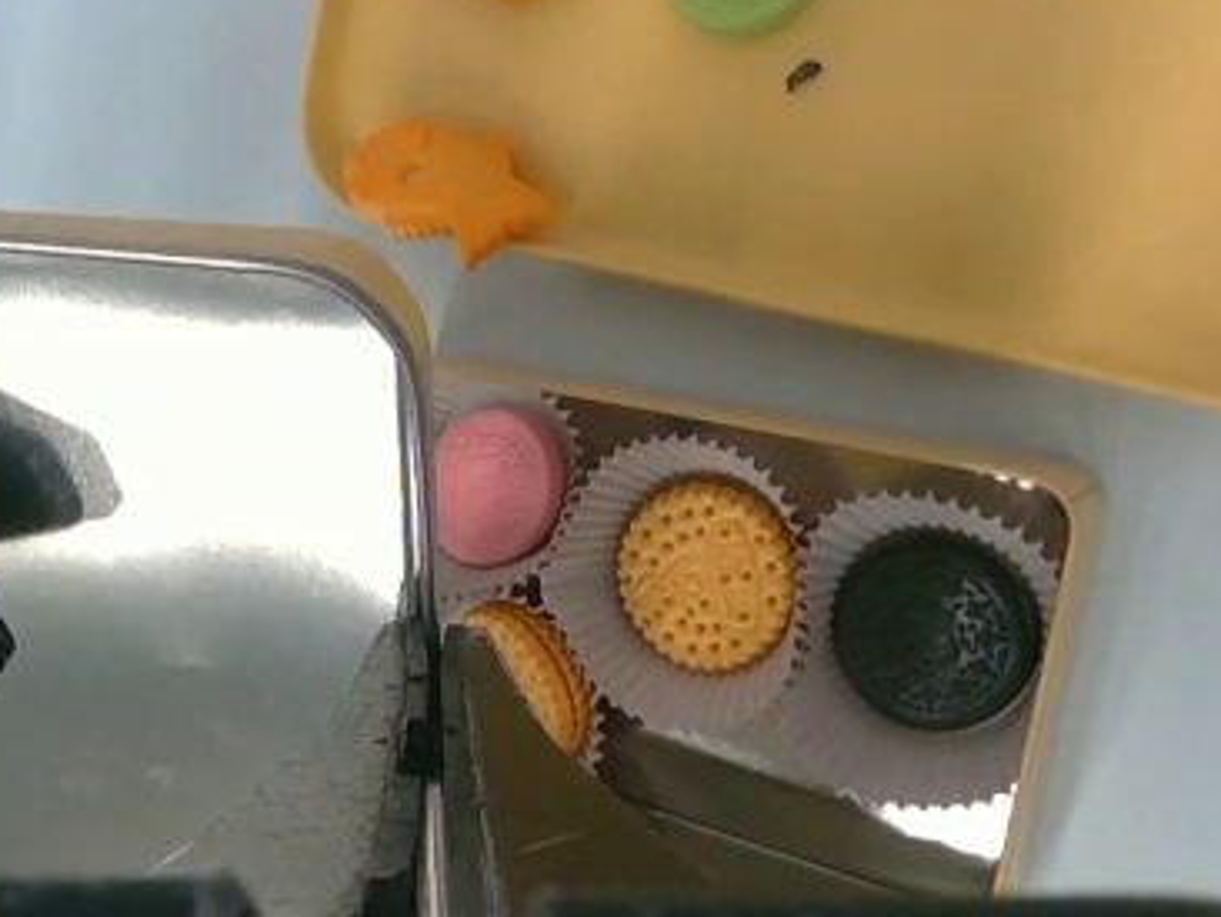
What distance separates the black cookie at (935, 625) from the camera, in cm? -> I'd say 30.0 centimeters.
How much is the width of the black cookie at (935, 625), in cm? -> Approximately 4.7 centimeters.
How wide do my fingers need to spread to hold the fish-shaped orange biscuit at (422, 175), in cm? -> About 3.2 centimeters.
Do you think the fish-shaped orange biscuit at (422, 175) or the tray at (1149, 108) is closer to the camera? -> The closer one is the tray.
